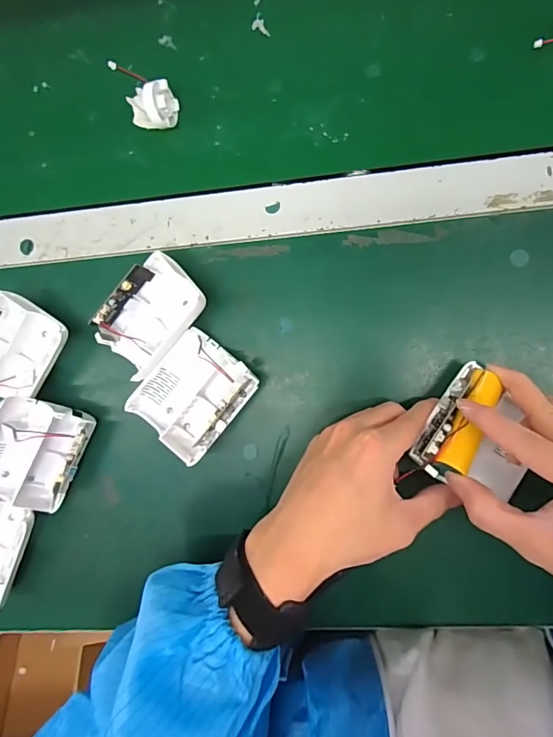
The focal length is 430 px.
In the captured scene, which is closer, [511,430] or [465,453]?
[511,430]

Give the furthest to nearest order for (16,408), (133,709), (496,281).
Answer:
1. (16,408)
2. (496,281)
3. (133,709)

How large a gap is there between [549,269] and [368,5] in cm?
25.9

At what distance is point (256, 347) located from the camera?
1.147 ft

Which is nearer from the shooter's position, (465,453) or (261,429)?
(465,453)

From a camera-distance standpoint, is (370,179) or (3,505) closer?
(370,179)

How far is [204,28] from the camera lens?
0.344 metres

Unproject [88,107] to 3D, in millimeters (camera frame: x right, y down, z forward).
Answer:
(-164, -231, 365)

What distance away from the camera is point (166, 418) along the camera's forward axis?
0.346 m

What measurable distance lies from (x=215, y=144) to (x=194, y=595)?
0.329m

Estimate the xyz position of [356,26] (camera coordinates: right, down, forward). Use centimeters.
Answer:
(6.6, -28.3, 32.2)

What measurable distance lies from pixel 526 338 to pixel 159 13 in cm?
40.9

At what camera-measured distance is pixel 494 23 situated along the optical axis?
29.8 cm

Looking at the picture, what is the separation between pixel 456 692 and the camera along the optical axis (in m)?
0.275

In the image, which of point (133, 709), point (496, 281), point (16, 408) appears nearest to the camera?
point (133, 709)

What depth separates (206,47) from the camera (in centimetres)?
34.4

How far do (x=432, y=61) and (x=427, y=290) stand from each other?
0.601 feet

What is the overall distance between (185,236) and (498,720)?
0.370 m

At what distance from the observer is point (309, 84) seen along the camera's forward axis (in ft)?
1.081

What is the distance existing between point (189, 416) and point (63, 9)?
1.250 feet

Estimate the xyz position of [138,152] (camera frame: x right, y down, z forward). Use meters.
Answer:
(-0.117, -0.185, 0.356)

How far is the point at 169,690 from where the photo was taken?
0.834 ft

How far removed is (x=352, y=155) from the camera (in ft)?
1.086
